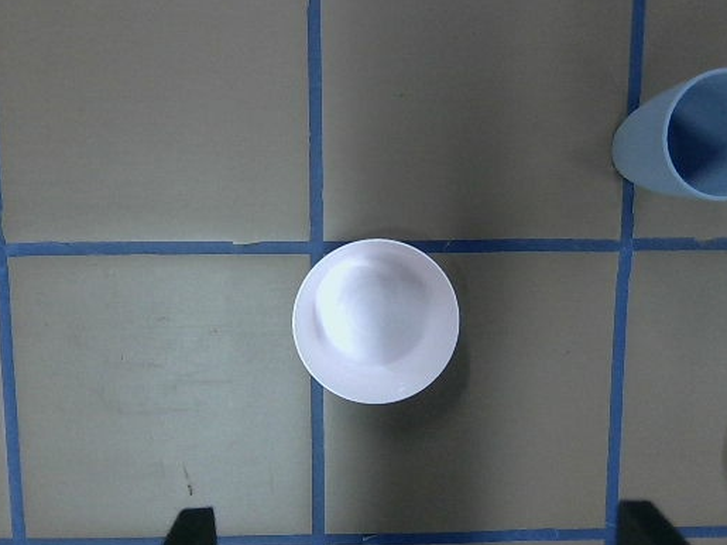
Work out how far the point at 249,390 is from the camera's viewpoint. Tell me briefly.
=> Around 52.3 cm.
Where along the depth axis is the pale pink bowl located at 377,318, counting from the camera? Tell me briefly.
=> Roughly 51.2 cm from the viewpoint.
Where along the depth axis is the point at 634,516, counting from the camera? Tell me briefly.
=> Its depth is about 12.9 cm.
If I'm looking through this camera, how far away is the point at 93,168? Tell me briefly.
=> I'd say 49.5 cm.
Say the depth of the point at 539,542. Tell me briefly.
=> About 54.5 cm.
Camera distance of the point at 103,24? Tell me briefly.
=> Roughly 47.8 cm.
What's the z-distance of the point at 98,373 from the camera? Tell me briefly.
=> Estimated at 51.9 cm.
